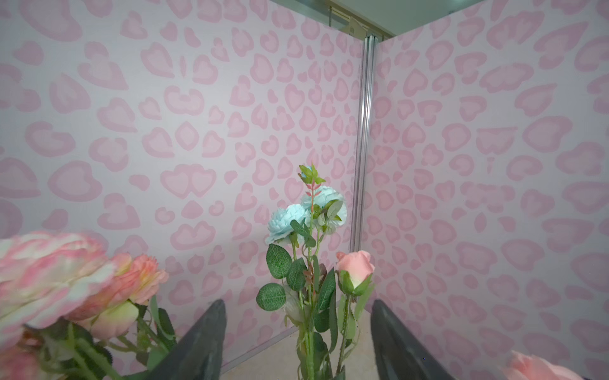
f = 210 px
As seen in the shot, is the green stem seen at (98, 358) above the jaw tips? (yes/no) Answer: No.
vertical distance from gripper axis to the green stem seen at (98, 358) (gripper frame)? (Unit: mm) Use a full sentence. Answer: Relative to where the jaws point in the wrist view, the green stem seen at (98, 358) is 76mm down.
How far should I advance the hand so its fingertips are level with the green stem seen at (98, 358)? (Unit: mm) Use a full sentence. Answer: Along the tool axis, the green stem seen at (98, 358) sits beyond the tool tip by 19mm.
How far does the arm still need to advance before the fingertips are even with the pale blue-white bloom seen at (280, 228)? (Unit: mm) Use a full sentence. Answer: Ignoring sideways offset, the pale blue-white bloom seen at (280, 228) is ahead of the fingertips along the approach axis by 178mm.
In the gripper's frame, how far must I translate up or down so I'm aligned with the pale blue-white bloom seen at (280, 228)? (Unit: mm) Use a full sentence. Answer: The TCP, moving up or down in the gripper frame to center on the pale blue-white bloom seen at (280, 228), needs to go 91mm down.
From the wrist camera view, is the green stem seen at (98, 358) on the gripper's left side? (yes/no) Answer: yes
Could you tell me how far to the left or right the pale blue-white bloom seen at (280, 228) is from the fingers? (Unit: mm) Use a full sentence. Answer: Measured left/right from the fingertips, the pale blue-white bloom seen at (280, 228) sits 25mm left.
